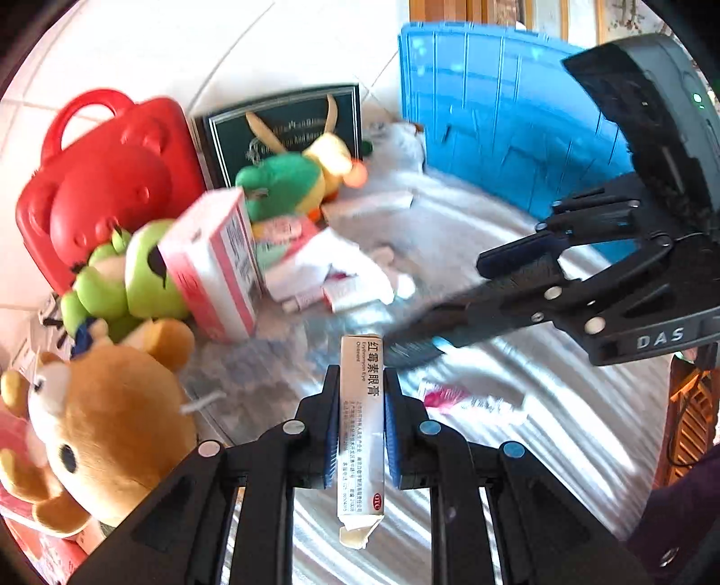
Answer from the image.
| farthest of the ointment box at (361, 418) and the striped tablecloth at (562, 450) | The striped tablecloth. |
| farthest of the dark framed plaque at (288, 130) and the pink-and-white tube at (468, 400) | The dark framed plaque. |
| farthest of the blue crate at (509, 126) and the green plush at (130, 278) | The blue crate. |
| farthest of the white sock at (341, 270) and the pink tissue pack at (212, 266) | The white sock. |
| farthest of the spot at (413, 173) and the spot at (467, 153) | The spot at (413, 173). |
